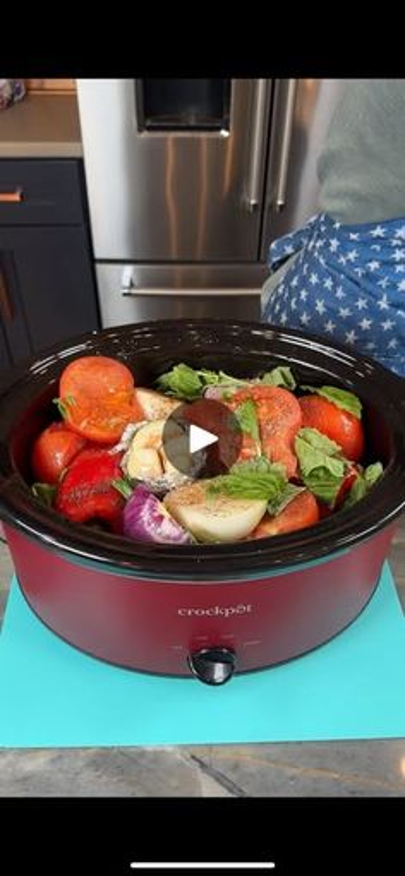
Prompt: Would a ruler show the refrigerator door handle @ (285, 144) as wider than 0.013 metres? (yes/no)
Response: yes

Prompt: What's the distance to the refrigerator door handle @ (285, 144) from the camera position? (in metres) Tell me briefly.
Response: The estimated depth of the refrigerator door handle @ (285, 144) from the camera is 2.48 metres.

